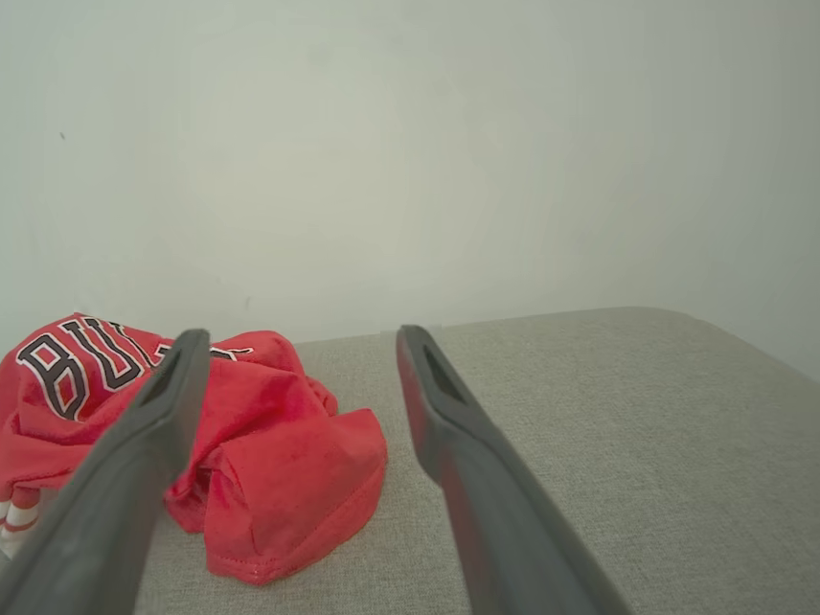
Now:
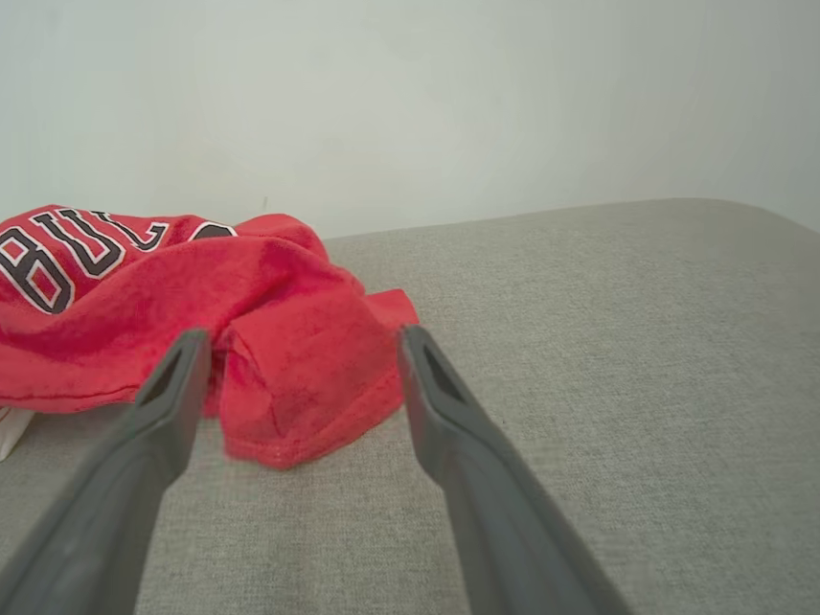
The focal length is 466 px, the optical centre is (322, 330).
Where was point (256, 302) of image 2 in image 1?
[243, 428]
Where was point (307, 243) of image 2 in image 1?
[286, 364]
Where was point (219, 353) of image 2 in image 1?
[206, 471]
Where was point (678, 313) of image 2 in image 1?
[612, 429]
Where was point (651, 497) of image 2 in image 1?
hidden
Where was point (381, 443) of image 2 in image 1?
[348, 559]
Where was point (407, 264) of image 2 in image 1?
[377, 375]
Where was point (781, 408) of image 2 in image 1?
[697, 523]
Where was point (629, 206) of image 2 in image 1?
[577, 317]
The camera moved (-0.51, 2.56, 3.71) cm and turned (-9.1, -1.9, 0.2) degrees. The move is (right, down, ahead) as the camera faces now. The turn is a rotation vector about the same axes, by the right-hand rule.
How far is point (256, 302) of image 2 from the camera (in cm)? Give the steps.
In image 1: (243, 428)
Lens distortion: small
Without the rotation = (243, 428) rotated by (9.1, 1.9, -0.2) degrees = (260, 353)
Disparity in y = 353 − 302 = 51 px
Pixels from centre = 353 − 330 = 23 px
Depth = (focal length × move down − pixels from centre × move ahead) / disparity = (466 × 2.56 − 23 × 3.71) / 51 = (1192.96 − 85.33) / 51 = 1107.63 / 51 = 21.7 cm
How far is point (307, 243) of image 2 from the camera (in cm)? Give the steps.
In image 1: (286, 364)
Lens distortion: small
Without the rotation = (286, 364) rotated by (9.1, 1.9, -0.2) degrees = (302, 290)
Disparity in y = 290 − 243 = 47 px
Pixels from centre = 290 − 330 = -40 px
Depth = (focal length × move down − pixels from centre × move ahead) / disparity = (466 × 2.56 − (-40) × 3.71) / 47 = (1192.96 − (-148.4)) / 47 = 1341.36 / 47 = 28.5 cm
